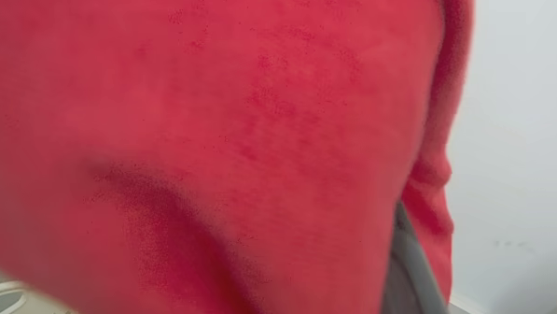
> What is the distance between the camera and the spot at (520, 294)?
62.6 cm
> How far away from the viewer does the spot at (475, 286) sit?
66.3 cm
> In this image, is the spot at (531, 290) over 82 cm away from the camera? Write 1 for yes and 0 for no.
0
> Estimate how far from the lens the spot at (523, 210) is.
57.7 cm
> What's the camera depth reading for the spot at (507, 10)?
49.9 cm
> Camera distance of the spot at (538, 249)?
58.5 cm
> How far does the camera sit from the spot at (495, 301)?
65.2 cm
